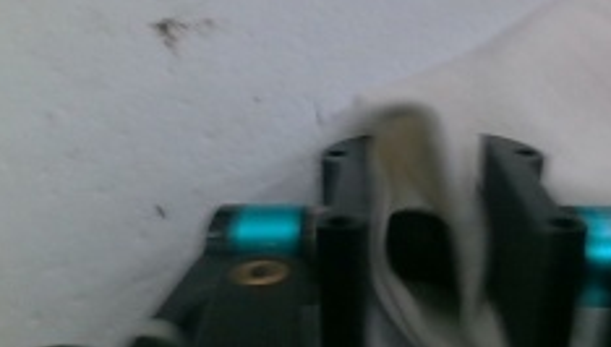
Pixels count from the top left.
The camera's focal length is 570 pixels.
Query: Which is closer to where the photo was taken from, the surface at <432, 189> or the surface at <552, 277>? Tell me briefly.
Result: The surface at <552, 277> is the nearer one.
Query: How far does the surface at <69, 110> lie from the point of view of this shot? Report lengths in centimetres. Tell me briefly.
Result: Roughly 11.6 centimetres.
Query: Is the surface at <19, 324> more in the foreground than the surface at <392, 69>? Return a boolean.
Result: True
Query: Under 8 centimetres from the camera, the surface at <406, 45>? Return a boolean.
Result: False
Query: Give me the range from the camera to the surface at <293, 142>. Report lengths in centimetres. Tell me briefly.
Result: Around 12.1 centimetres.
Query: Estimate the true distance between the surface at <19, 324> and the surface at <552, 277>. Report lengths in centimetres. Tell me briefly.
Result: Straight line: 8.2 centimetres.
Query: The surface at <293, 142> to the surface at <432, 189>, how far? Report lengths in centimetres. Tell me briefly.
Result: It comes to 3.4 centimetres.
